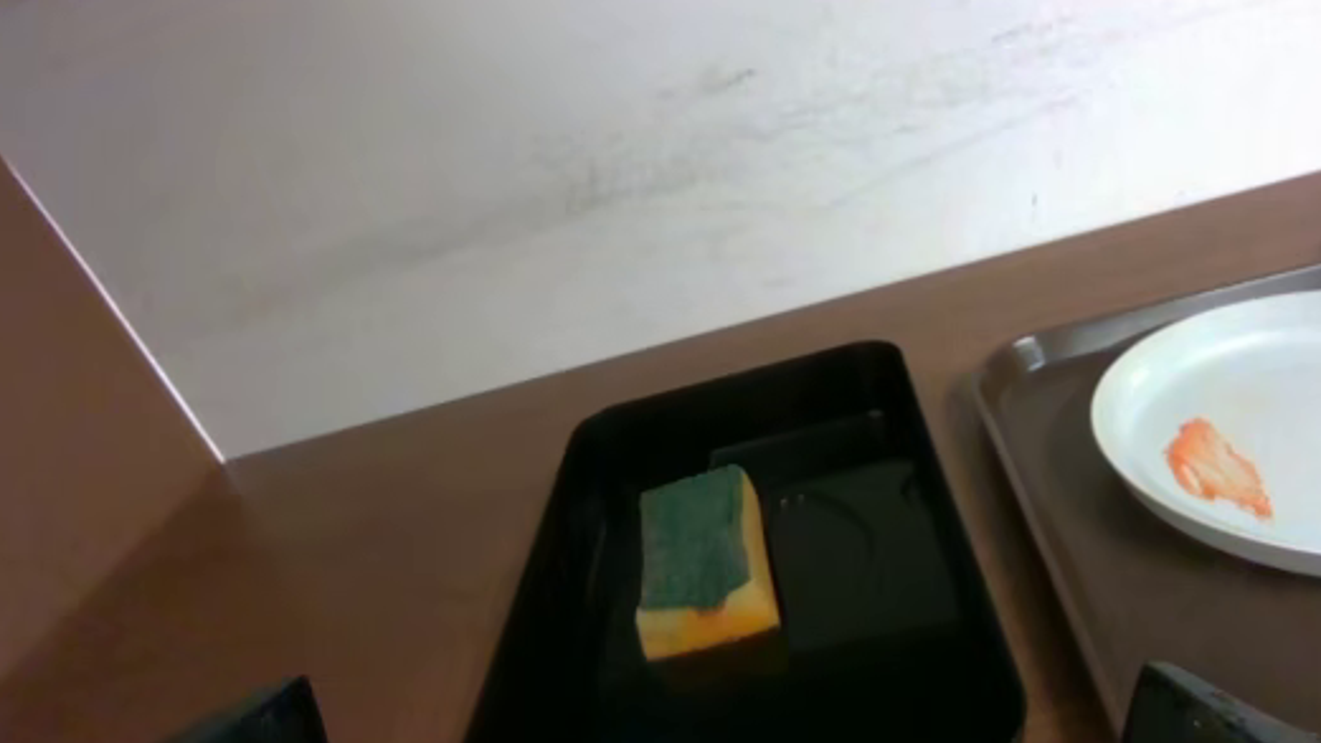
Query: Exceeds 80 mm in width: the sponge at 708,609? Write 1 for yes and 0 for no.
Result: 0
